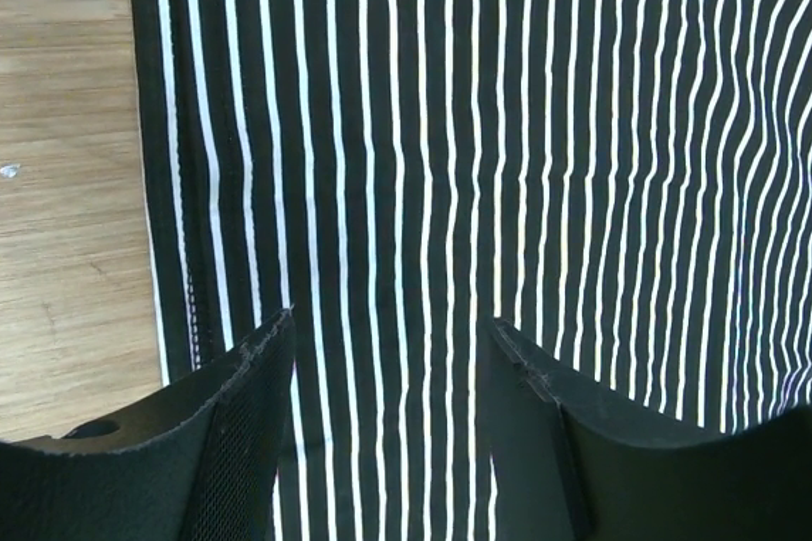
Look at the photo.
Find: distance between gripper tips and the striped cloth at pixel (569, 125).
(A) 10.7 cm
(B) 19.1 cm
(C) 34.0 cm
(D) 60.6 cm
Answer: A
